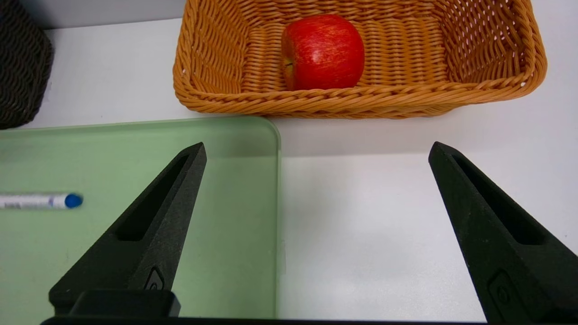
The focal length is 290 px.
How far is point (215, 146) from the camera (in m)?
0.321
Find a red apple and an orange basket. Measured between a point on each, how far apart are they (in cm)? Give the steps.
Red apple: pixel (323, 52), depth ≈ 24.5 cm
Orange basket: pixel (361, 97), depth ≈ 22.4 cm
Difference across the image ≈ 5.0 cm
Depth difference = 24.5 − 22.4 = 2.1 cm
Straight-line distance = √(difference across the image² + depth difference²) = √(5.0² + 2.1²) = 5.4 cm
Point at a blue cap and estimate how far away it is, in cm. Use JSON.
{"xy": [73, 200], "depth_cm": 31.2}
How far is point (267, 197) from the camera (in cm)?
29.5
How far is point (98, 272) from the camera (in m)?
0.061
